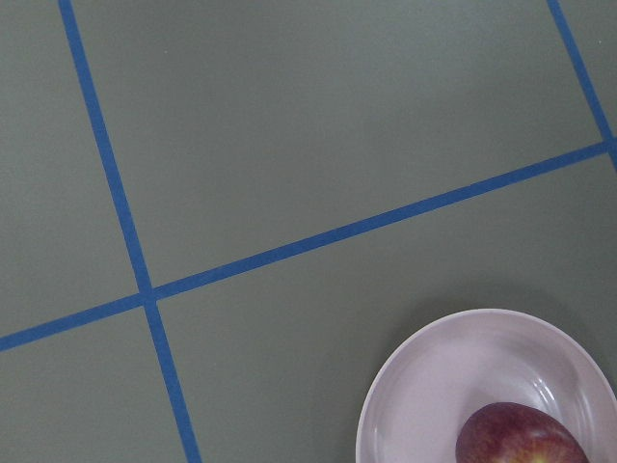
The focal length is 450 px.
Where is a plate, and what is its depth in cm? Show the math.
Pixel: (474, 359)
Endpoints: (371, 385), (609, 385)
Size in pixels = 609 - 371 = 238 px
Actual size ≈ 17.6 cm
Depth = focal length × actual size / size in pixels = 450 × 17.6 / 238 = 33.3 cm
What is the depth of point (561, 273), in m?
0.362
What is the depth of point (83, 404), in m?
0.328
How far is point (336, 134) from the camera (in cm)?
36.5
